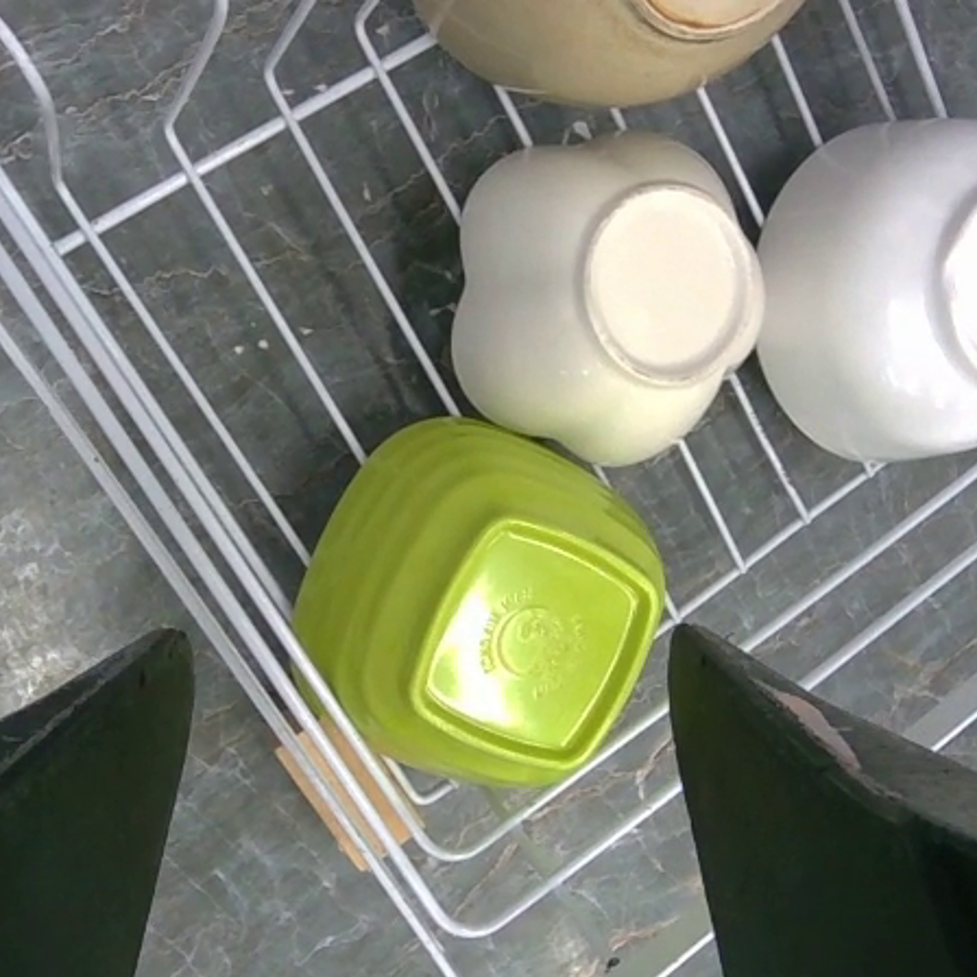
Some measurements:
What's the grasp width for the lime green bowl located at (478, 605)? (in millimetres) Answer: 92 millimetres
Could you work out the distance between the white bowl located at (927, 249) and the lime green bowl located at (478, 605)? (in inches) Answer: 6.3 inches
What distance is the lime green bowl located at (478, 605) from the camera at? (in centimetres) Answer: 23.5 centimetres
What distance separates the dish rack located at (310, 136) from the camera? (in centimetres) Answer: 27.9 centimetres
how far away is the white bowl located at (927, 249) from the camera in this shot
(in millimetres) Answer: 259 millimetres
